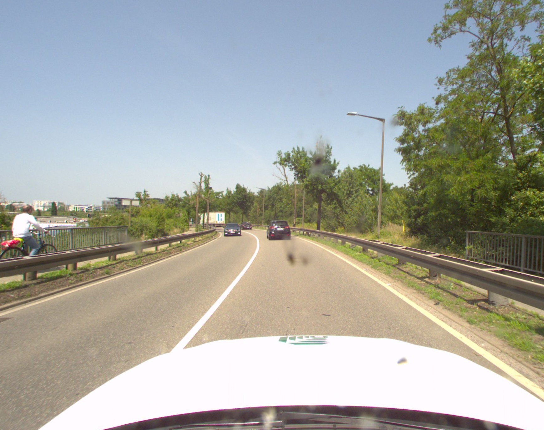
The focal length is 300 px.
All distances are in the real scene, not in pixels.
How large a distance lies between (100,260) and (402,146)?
39.8ft

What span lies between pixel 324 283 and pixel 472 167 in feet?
22.1

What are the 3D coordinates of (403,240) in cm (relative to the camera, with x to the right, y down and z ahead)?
(737, 144, 1632)

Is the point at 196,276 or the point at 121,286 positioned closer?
the point at 121,286

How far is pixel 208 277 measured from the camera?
8.52 m

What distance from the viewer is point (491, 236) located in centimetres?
964

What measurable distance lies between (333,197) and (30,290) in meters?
21.2

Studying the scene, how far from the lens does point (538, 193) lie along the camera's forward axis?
29.0ft

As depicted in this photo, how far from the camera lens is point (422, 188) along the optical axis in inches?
645

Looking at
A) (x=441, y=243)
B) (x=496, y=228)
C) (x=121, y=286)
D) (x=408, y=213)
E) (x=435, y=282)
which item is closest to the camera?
(x=435, y=282)

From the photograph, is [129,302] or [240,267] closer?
[129,302]

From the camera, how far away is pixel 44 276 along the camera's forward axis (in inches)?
310

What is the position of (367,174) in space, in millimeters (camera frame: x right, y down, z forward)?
(16513, -6865, 50914)

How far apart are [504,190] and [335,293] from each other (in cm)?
783

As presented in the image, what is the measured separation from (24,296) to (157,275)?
3234mm

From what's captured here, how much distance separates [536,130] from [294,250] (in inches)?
417

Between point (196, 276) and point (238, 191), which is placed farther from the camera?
point (238, 191)

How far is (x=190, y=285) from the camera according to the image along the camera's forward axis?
299 inches

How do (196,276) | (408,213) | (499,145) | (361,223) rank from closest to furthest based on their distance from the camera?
1. (196,276)
2. (499,145)
3. (408,213)
4. (361,223)

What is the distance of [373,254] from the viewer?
11277 millimetres

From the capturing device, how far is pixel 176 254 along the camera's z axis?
14770 mm

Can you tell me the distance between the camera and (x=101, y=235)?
15.2m

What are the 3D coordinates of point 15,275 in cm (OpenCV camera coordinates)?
(-514, 122, 663)
